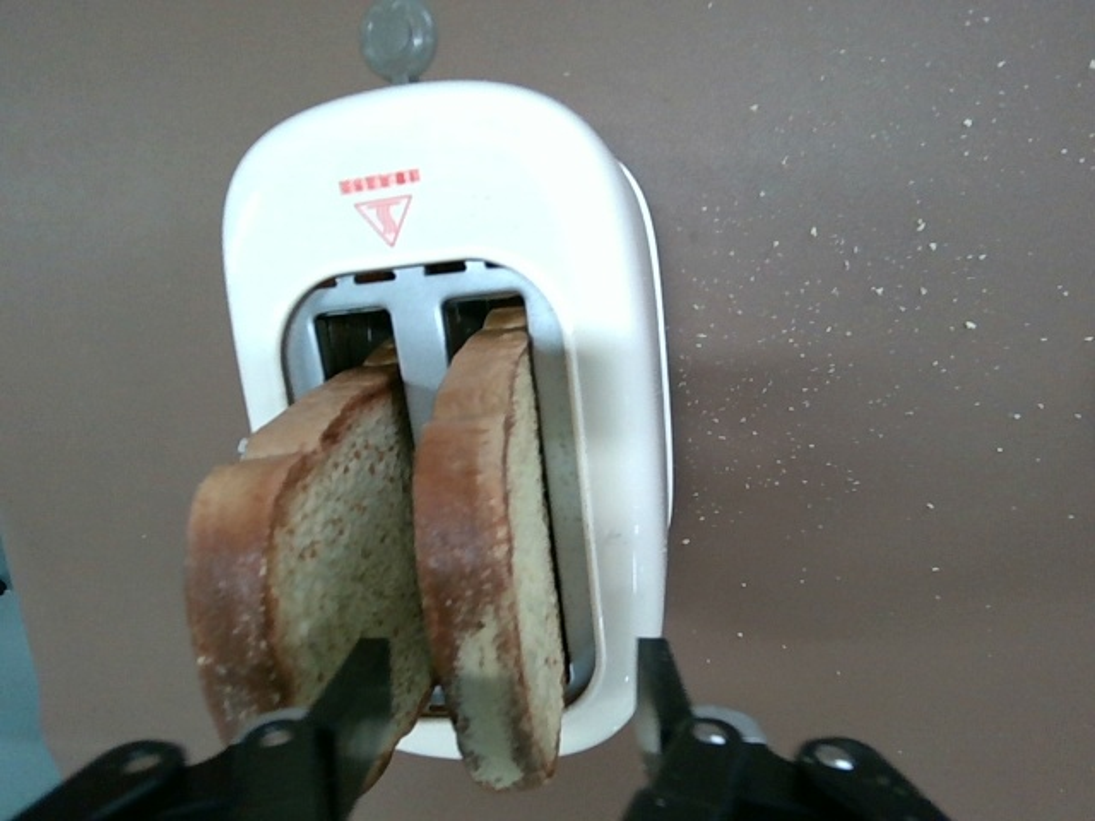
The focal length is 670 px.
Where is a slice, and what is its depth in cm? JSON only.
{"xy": [481, 512], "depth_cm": 13.0}
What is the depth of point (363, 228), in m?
0.187
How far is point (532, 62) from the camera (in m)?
0.316
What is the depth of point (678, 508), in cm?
36.1
